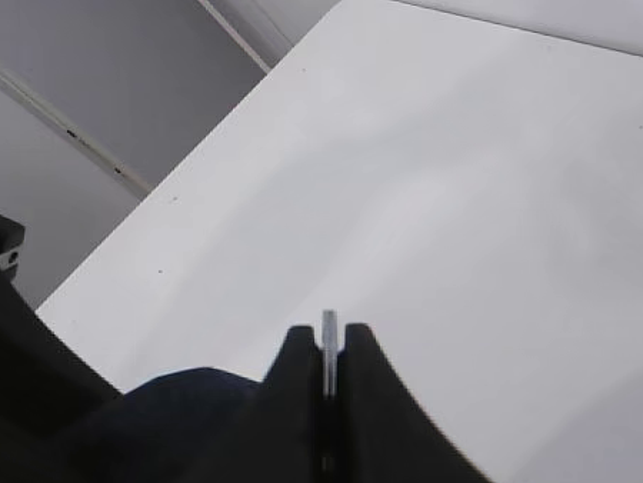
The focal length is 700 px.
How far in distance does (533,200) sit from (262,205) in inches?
10.40

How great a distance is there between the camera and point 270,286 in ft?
1.696

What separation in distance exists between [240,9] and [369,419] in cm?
126.1

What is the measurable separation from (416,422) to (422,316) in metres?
0.318

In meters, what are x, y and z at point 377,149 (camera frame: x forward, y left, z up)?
(0.539, -0.044, 0.071)

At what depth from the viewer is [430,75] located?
1.828ft

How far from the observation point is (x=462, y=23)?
57.3cm

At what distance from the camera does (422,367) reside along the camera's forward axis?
37.7 cm

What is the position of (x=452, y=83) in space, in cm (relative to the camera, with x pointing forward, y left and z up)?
(53.1, -10.0, 12.0)

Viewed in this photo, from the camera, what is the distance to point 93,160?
1332 mm

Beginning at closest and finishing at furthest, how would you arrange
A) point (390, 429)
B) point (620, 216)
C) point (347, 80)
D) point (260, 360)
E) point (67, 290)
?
point (390, 429) < point (620, 216) < point (260, 360) < point (347, 80) < point (67, 290)

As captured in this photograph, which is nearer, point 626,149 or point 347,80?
point 626,149

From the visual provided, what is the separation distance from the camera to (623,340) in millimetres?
314

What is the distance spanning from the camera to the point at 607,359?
0.314m

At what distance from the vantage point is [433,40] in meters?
0.587

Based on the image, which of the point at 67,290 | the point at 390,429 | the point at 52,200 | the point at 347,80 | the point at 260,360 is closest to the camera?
the point at 390,429

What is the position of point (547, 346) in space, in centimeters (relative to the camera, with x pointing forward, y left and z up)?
(33.6, -10.9, -5.0)

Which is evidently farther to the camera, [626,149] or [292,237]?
[292,237]

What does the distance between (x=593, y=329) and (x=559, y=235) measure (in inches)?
2.57

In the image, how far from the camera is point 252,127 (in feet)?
2.361

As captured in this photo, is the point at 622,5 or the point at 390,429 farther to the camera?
the point at 622,5

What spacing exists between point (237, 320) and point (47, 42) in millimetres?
945

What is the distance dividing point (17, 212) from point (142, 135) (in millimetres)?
270
